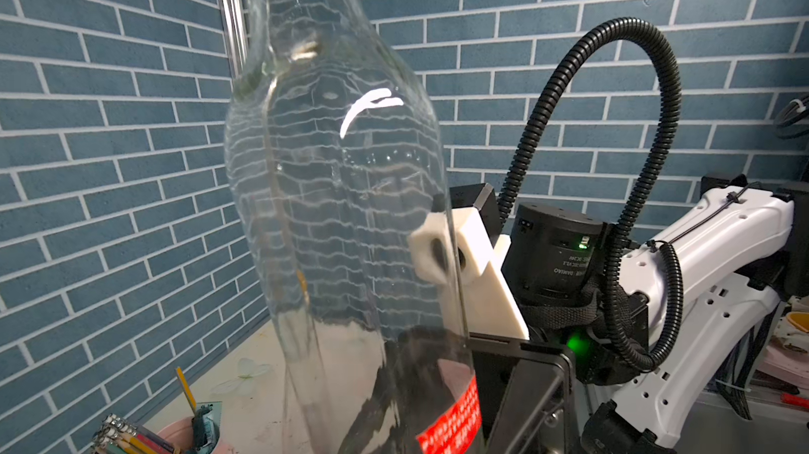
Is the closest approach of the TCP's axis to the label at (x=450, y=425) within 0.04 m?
Yes.
